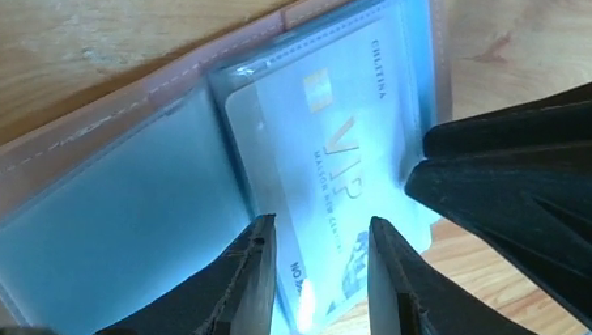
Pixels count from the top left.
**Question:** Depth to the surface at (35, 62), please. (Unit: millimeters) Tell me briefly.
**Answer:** In this image, the depth of the surface at (35, 62) is roughly 117 mm.

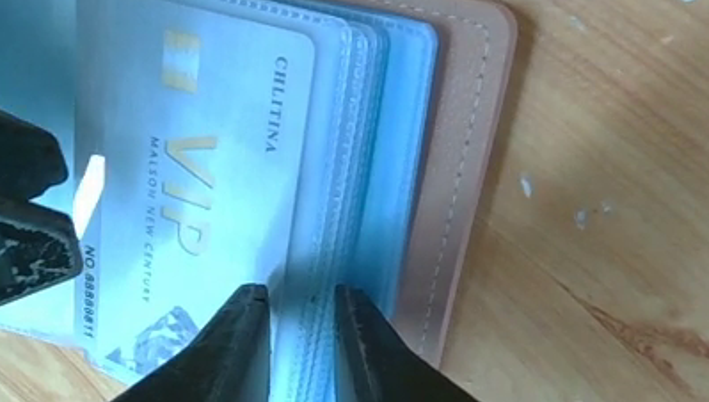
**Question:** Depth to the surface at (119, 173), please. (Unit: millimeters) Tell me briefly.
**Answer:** In this image, the depth of the surface at (119, 173) is roughly 153 mm.

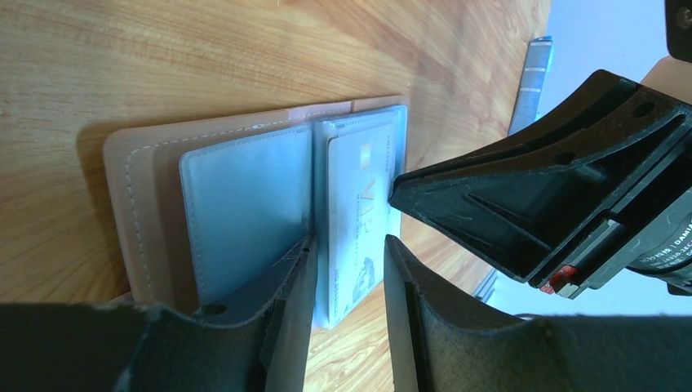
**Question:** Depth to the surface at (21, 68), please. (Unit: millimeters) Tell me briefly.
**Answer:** In this image, the depth of the surface at (21, 68) is roughly 66 mm.

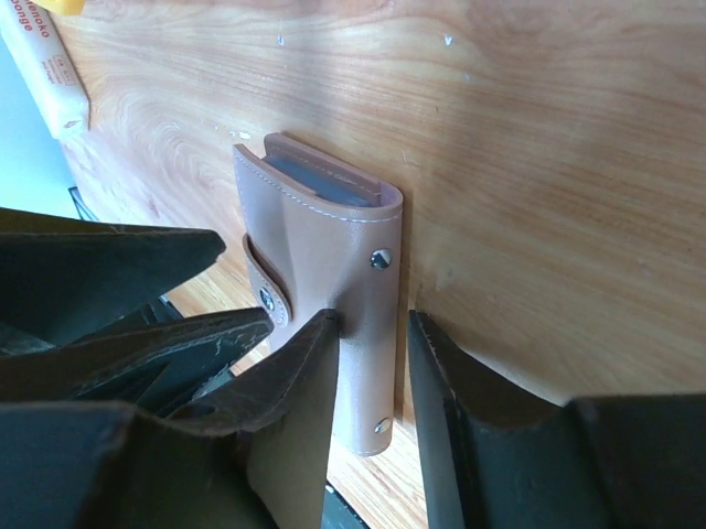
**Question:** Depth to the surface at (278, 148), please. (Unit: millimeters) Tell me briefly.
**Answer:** In this image, the depth of the surface at (278, 148) is roughly 169 mm.

